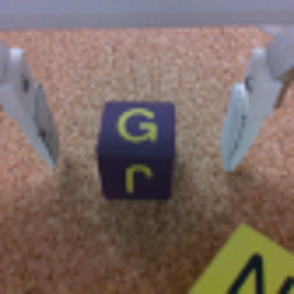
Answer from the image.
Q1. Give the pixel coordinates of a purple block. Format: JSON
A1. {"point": [148, 152]}

